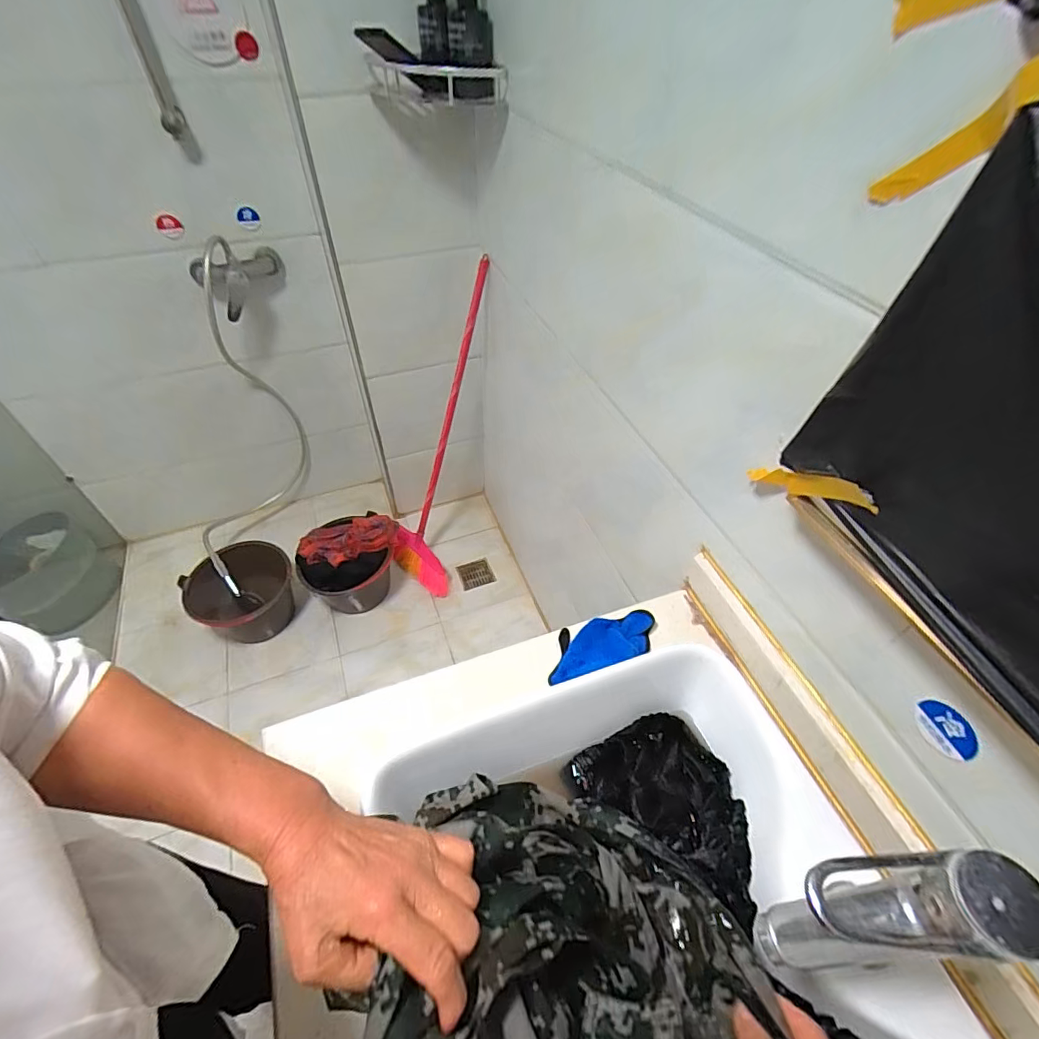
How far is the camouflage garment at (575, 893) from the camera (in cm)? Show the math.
Edge pixels: (363, 1031), (787, 1031)
True span ≈ 28.2 cm
Span in the image = 787 - 363 = 424 px
Focal length ≈ 500 px
Distance = focal length · true span / span in the image = 500 · 28.2 / 424 = 33.3 cm
